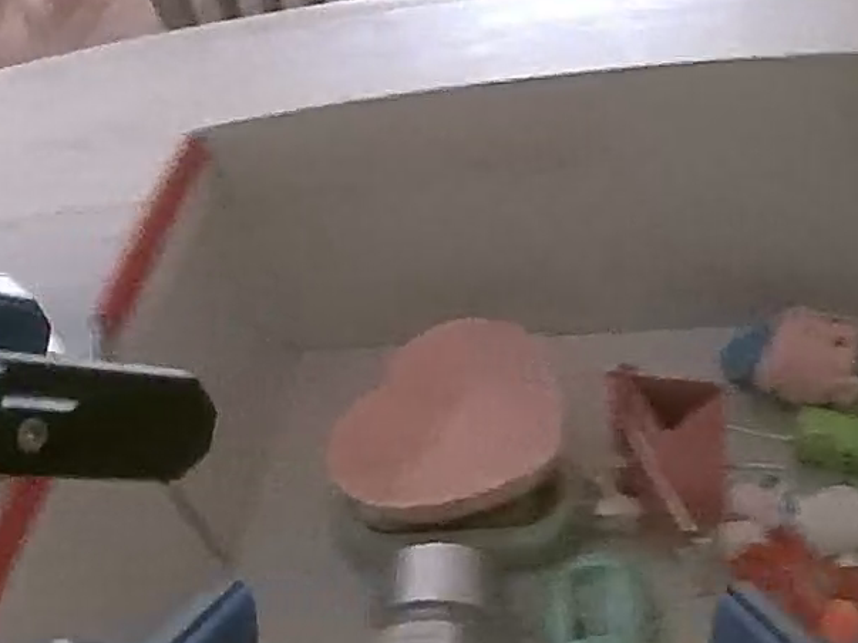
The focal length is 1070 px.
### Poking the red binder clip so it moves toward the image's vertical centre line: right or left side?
right

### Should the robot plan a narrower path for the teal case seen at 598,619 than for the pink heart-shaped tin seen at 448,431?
yes

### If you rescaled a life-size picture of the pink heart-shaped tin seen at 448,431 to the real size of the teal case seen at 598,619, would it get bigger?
no

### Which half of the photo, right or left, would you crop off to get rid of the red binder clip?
right

